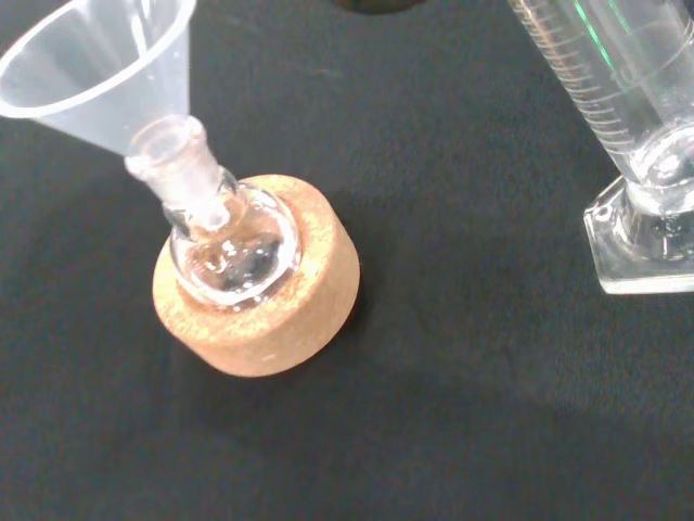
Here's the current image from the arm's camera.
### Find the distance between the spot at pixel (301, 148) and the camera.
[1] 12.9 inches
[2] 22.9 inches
[1] 12.9 inches

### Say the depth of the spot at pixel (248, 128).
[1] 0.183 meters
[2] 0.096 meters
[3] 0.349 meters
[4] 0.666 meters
[3] 0.349 meters

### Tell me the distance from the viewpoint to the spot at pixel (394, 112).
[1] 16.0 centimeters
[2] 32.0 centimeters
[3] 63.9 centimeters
[2] 32.0 centimeters

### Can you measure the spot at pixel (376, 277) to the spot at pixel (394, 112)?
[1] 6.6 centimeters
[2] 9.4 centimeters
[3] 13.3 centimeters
[2] 9.4 centimeters

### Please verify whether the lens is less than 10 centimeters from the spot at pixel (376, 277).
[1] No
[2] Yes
[1] No

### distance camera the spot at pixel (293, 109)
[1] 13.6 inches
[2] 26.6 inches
[1] 13.6 inches

